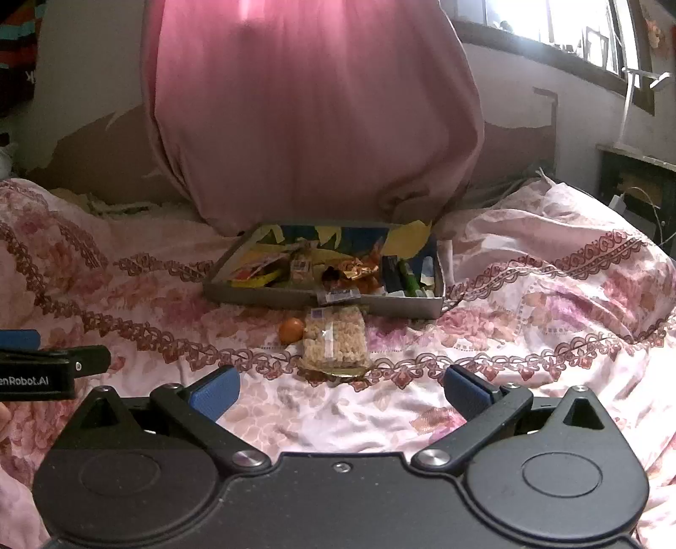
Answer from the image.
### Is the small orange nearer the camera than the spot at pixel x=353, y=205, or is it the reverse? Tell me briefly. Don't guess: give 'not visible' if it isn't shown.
The small orange, it seems.

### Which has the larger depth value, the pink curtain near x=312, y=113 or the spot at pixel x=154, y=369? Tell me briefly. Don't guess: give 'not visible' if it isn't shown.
That's the pink curtain near x=312, y=113.

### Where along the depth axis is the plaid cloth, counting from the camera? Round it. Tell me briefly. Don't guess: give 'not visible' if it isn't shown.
not visible

